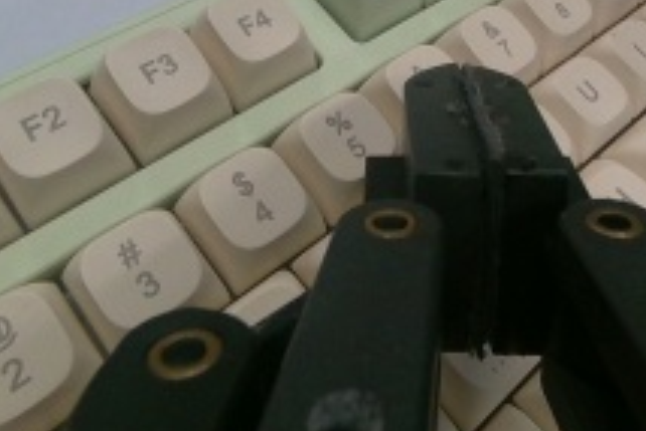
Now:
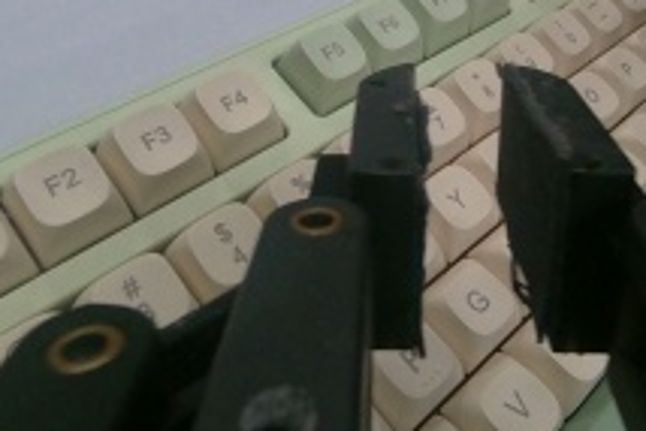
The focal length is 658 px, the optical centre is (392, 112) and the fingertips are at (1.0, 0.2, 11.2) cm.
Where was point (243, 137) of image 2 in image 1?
[266, 66]
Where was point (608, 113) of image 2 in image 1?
out of view
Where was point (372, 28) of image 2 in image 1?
out of view
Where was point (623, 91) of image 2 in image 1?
out of view
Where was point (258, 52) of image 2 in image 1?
out of view
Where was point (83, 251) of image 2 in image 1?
[74, 207]
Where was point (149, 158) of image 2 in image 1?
[151, 93]
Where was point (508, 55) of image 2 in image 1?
out of view
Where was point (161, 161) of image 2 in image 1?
[166, 96]
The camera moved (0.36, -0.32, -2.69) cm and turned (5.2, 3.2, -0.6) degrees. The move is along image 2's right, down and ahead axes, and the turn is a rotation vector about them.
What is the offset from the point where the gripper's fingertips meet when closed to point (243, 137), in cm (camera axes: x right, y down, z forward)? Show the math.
In image 1: (266, 66)
Lens distortion: small
With the camera's turn undone = (266, 66) rotated by (-5.2, -3.2, 0.6) degrees = (228, 124)
Shift in x = 228 - 243 = -15 px
Pixels from centre = 228 - 392 = -164 px
Depth = (focal length * move right - pixels from centre * move ahead) / shift = (658 * 0.36 - (-164) * (-2.69)) / (-15) = (236.88 - 441.16) / (-15) = -204.28 / (-15) = 13.6 cm
Right of the camera = (x - centre x) * depth / focal length = (243 - 392) * 13.6 / 658 = -3.1 cm
Down from the camera = (y - centre y) * depth / focal length = (137 - 112) * 13.6 / 658 = 0.5 cm
Offset = (right, down, depth) - fingertips = (-3.1, 0.5, 13.6) - (1.0, 0.2, 11.2) = (-4.1, 0.3, 2.4) cm
Between the fingers? no
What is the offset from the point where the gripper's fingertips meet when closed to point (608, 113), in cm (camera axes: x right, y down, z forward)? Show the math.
In image 1: out of view, so can't triangulate
Estimated depth ≈ 17.7 cm
Right of the camera = (x - centre x) * depth / focal length = (608 - 392) * 17.7 / 658 = 5.8 cm
Down from the camera = (y - centre y) * depth / focal length = (113 - 112) * 17.7 / 658 = 0.0 cm
Offset = (right, down, depth) - fingertips = (5.8, 0.0, 17.7) - (1.0, 0.2, 11.2) = (4.8, -0.2, 6.5) cm
Between the fingers? no
